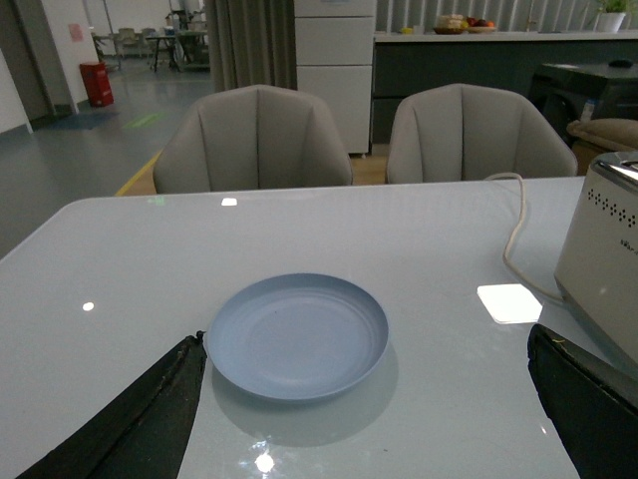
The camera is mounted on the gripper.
How far is the plate at column 297, row 336 from the fingertips, broken down into sideways, up-down and forward-back in millimetres?
Answer:
left 33, down 249, forward 265
